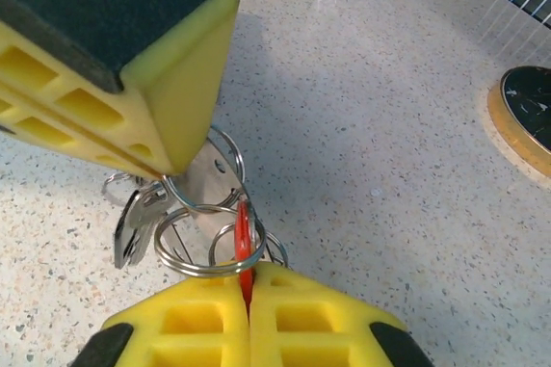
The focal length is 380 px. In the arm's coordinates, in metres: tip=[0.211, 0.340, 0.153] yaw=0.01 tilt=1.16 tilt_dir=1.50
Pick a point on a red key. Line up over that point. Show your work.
Red key: at (243, 239)
Spot straight below the gripper: (249, 282)
Gap right in the image ≈ -0.004 m
Gap up in the image ≈ 0.005 m
Image right, in the arm's axes = (cos(yaw), sin(yaw)) = (cos(0.01), sin(0.01)) = (1.000, 0.010)
Image up, in the arm's axes = (-sin(yaw), cos(yaw)) = (-0.010, 1.000)
Move = gap right * image right + gap up * image up = -0.004 * (1.000, 0.010) + 0.005 * (-0.010, 1.000) = (-0.004, 0.005) m
Target = tip + move = (0.211, 0.340) + (-0.004, 0.005) = (0.207, 0.345) m
Distance to move = sqrt((-0.004)^2 + 0.005^2) = 0.006 m
Lined up before the move (within 0.02 m)? 0.006 < 0.02, so yes
